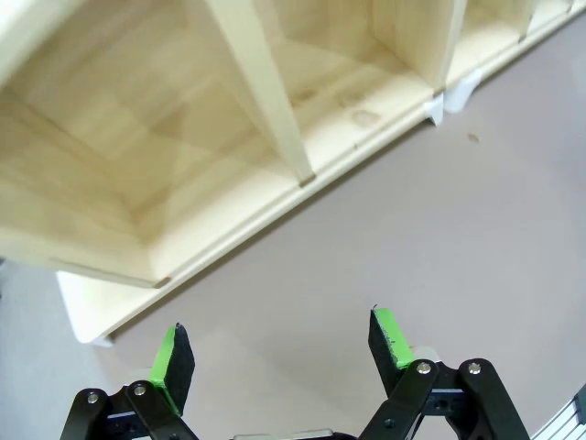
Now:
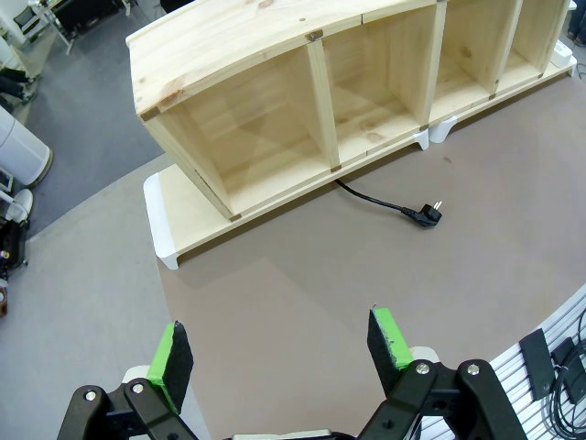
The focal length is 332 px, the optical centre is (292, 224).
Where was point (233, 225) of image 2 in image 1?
[164, 291]
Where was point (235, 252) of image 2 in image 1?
[179, 320]
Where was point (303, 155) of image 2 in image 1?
[251, 163]
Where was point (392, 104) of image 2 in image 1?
[383, 59]
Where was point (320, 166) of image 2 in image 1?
[282, 180]
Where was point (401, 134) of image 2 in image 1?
[406, 107]
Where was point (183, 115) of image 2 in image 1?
[39, 149]
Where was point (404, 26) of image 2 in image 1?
out of view
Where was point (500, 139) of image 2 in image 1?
[535, 98]
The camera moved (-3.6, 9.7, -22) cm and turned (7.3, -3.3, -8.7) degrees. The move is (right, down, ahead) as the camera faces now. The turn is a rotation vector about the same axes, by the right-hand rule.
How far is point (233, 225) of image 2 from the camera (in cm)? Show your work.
Match in image 1: (164, 291)
Lens distortion: too large to triangulate
Depth ≈ 56.9 cm
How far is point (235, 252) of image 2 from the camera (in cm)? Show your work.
Match in image 1: (179, 320)
Lens distortion: too large to triangulate
Depth ≈ 60.3 cm
